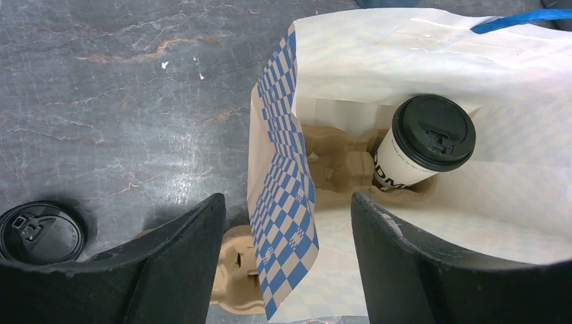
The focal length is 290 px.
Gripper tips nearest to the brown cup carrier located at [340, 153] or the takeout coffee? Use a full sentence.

Measured against the brown cup carrier located at [340, 153] and the takeout coffee, the gripper tips sit closer to the takeout coffee.

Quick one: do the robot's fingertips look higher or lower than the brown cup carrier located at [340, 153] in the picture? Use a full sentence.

The robot's fingertips are lower in the picture.

